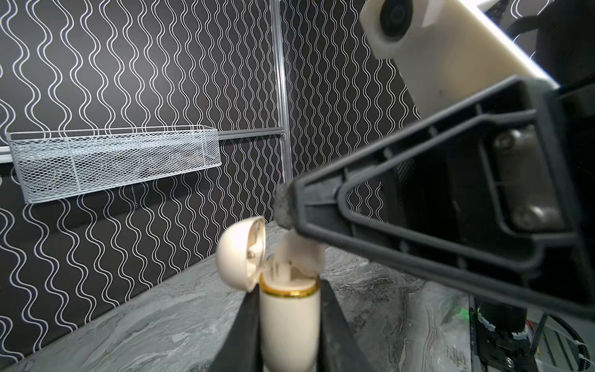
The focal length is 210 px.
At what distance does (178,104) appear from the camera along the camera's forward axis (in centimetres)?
68.2

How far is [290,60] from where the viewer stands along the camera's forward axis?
0.97 meters

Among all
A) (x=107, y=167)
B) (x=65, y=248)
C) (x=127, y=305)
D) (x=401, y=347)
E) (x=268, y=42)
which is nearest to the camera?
(x=401, y=347)

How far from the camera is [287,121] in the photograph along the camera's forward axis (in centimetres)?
103.5

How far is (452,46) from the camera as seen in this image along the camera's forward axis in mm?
93

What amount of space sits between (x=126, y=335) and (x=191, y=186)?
1.304 ft

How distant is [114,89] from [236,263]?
70.8cm

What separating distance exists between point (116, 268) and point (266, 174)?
24.11 inches

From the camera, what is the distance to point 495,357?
353 mm

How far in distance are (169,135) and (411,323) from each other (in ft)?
2.30

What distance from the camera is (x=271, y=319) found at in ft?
0.21

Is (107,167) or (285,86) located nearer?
(107,167)

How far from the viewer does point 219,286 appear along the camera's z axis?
1.928ft

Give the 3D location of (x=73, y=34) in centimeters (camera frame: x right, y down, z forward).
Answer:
(-52.0, -30.9, 49.2)

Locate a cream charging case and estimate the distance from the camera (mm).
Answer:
(288, 318), 64 mm

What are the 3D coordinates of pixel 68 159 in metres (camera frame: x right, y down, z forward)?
(-0.447, -0.027, 0.413)

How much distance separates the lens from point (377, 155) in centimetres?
6.5

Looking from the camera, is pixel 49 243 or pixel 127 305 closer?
pixel 49 243

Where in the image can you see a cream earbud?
(301,254)
